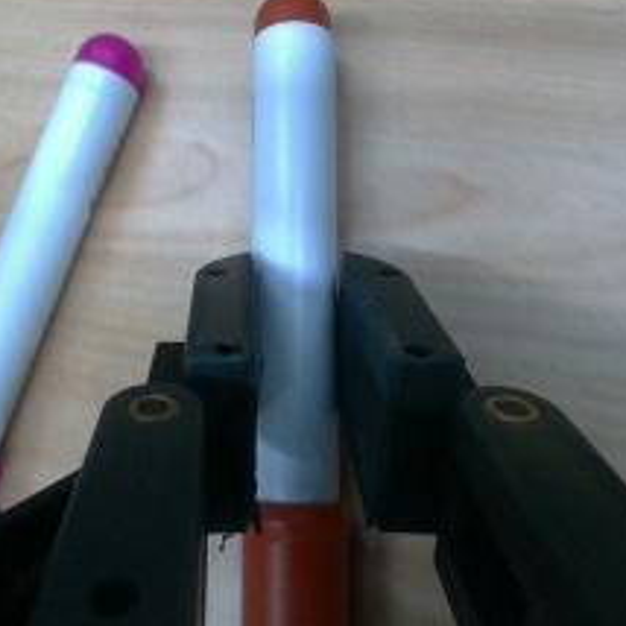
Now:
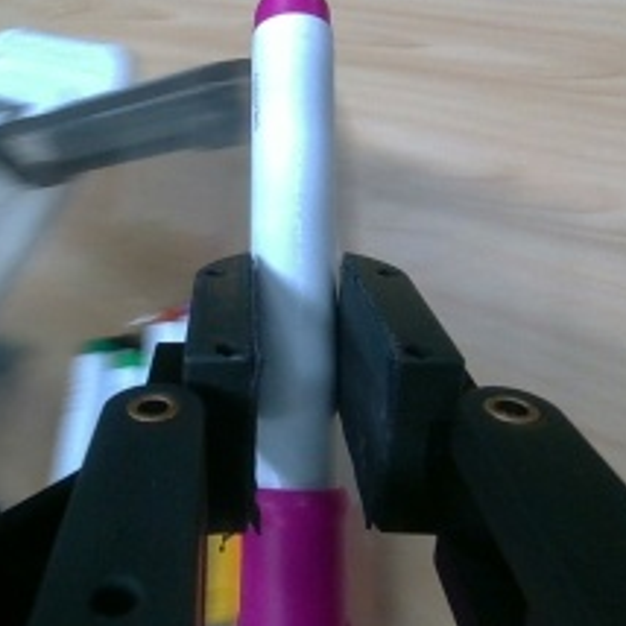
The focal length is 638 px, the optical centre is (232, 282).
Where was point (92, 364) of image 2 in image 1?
out of view
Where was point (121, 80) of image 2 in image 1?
out of view
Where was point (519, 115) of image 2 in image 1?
[46, 26]
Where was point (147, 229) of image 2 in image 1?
out of view
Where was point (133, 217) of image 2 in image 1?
out of view
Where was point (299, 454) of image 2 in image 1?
moved
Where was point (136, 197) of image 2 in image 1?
out of view
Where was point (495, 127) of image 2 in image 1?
[12, 57]
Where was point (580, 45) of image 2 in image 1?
out of view
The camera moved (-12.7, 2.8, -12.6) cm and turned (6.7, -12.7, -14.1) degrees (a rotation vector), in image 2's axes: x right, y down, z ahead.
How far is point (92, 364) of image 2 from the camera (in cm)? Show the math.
In image 1: out of view, so can't triangulate
Estimated depth: about 29.3 cm
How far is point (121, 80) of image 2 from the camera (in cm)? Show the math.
In image 1: out of view, so can't triangulate
Estimated depth: about 40.9 cm
